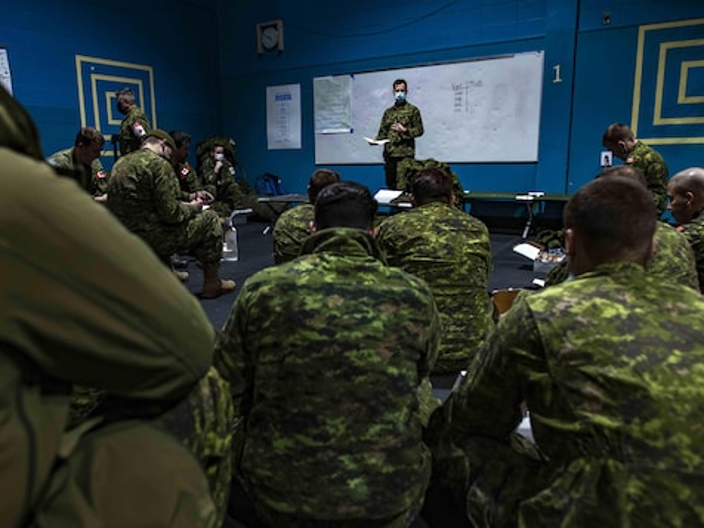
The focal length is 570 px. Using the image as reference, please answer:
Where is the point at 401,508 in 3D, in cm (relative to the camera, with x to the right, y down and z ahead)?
(11, 57, 135)

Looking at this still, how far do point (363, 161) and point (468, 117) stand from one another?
4.94 ft

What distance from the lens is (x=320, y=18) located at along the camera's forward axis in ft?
25.2

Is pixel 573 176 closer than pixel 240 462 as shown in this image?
No

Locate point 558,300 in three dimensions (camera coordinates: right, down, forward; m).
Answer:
(0.41, 0.07, 1.18)

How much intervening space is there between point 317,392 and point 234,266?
3.94 metres

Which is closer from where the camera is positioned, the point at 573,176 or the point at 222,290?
the point at 222,290

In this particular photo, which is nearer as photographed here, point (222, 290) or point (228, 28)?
point (222, 290)

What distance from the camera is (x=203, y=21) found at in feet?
27.0

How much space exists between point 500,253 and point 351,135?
9.99ft

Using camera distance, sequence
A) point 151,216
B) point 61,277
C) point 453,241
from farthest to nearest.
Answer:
point 151,216, point 453,241, point 61,277

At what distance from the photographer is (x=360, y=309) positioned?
4.28ft

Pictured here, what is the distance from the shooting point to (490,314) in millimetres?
2544

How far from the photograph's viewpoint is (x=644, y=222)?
1294mm

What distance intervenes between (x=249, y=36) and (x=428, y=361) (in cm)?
785

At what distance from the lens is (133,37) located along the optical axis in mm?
7101

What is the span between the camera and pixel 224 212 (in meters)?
7.16

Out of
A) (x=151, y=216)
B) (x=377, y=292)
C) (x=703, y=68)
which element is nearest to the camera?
(x=377, y=292)

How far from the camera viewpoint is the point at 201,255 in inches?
160

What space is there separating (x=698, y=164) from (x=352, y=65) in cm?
411

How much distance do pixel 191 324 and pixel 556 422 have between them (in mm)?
820

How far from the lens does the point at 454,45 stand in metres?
6.91

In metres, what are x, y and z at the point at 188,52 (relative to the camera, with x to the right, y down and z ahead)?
(-2.34, -3.02, 8.04)
